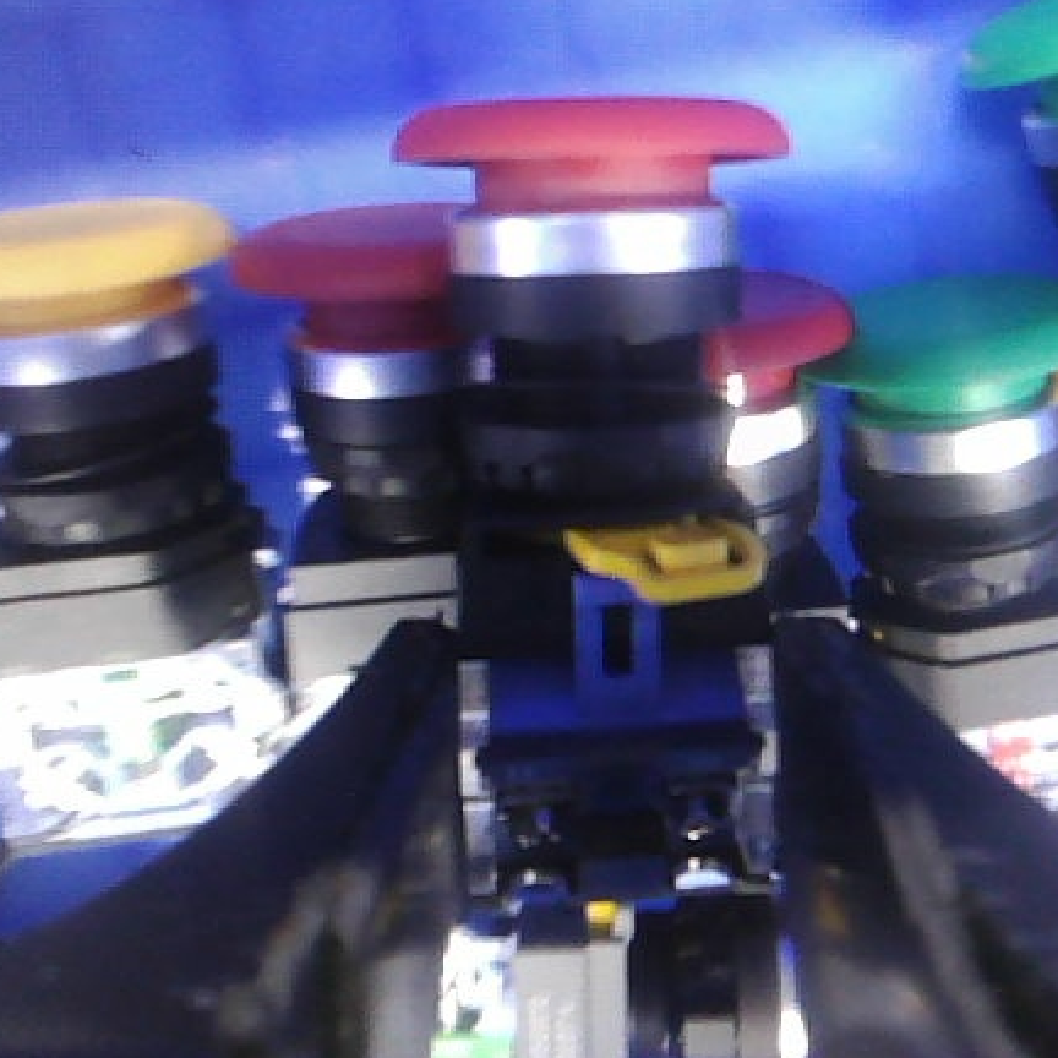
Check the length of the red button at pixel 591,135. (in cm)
3.9 centimeters
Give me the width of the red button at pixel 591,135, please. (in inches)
0.4 inches
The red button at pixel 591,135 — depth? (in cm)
11.2 centimeters
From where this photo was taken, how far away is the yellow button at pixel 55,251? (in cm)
12.7 centimeters
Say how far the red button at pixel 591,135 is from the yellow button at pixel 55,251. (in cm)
5.9 centimeters
